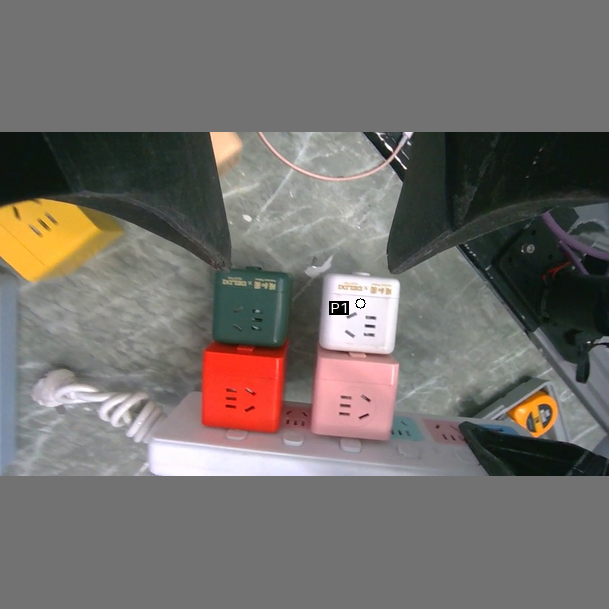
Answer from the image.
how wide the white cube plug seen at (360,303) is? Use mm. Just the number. 55
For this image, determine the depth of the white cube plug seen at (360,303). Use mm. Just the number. 226
